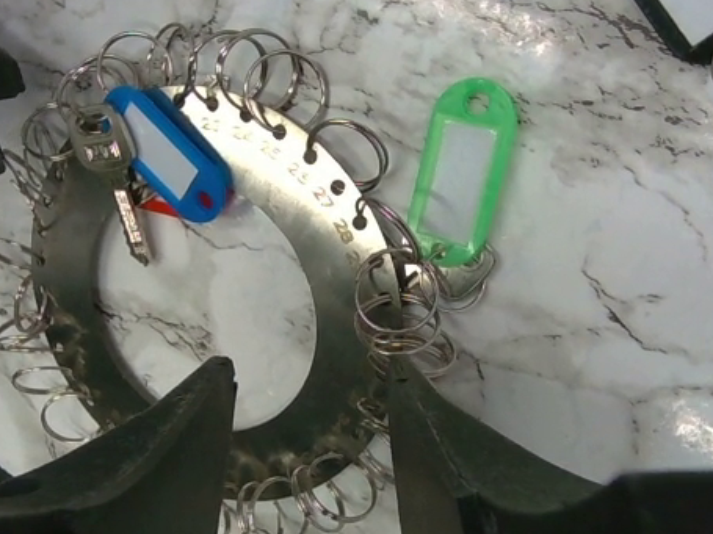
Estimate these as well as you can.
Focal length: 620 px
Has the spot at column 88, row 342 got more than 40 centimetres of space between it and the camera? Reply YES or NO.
NO
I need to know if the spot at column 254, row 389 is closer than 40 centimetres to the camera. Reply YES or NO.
YES
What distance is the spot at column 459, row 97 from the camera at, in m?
About 0.159 metres
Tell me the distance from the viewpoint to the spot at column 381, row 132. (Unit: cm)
About 17.1 centimetres
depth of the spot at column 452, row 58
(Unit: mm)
About 161 millimetres
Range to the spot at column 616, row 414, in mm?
About 163 millimetres
